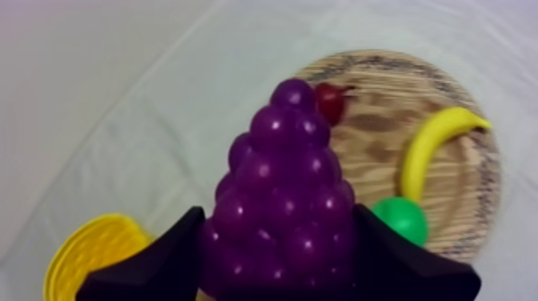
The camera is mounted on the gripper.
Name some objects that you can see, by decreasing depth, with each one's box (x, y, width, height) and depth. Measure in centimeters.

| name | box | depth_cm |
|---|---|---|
| round wooden plate | [296, 50, 204, 213] | 38.9 |
| red toy cherry | [315, 82, 36, 44] | 36.3 |
| yellow plastic basket | [43, 214, 109, 87] | 34.1 |
| yellow toy banana | [400, 107, 91, 96] | 32.1 |
| green ball | [372, 197, 57, 50] | 28.4 |

